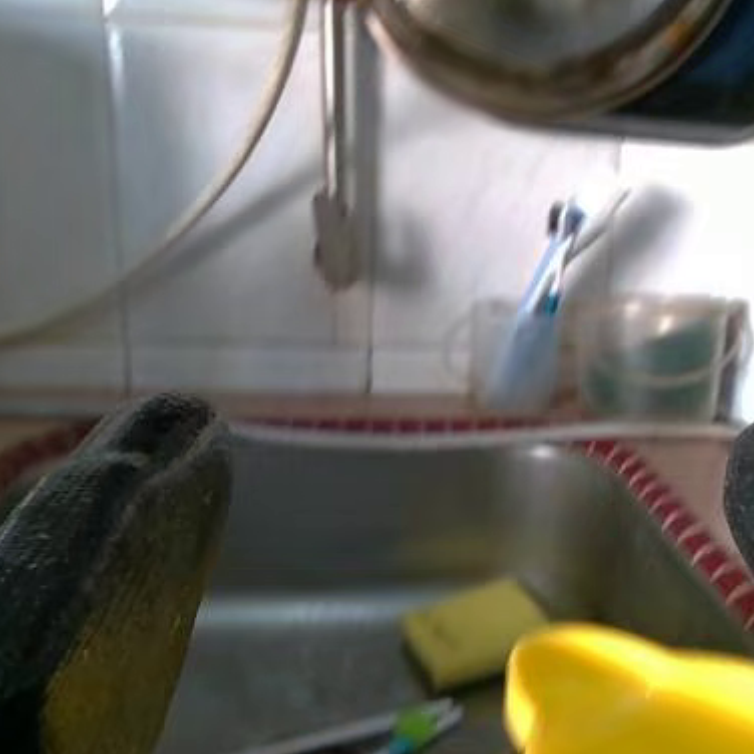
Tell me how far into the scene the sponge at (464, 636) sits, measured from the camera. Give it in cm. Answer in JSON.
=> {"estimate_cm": 56.4}
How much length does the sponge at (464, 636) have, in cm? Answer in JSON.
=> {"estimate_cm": 9.7}
